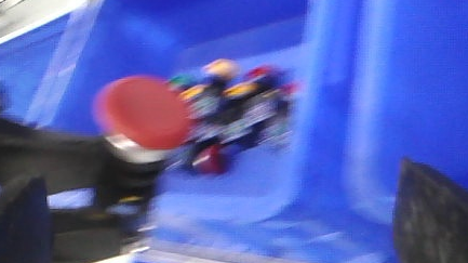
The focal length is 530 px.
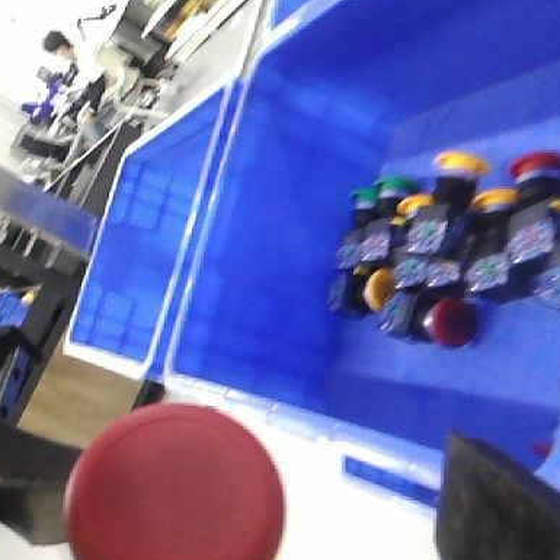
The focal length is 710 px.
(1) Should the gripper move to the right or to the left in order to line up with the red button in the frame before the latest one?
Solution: left
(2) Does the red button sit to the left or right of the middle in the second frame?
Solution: left
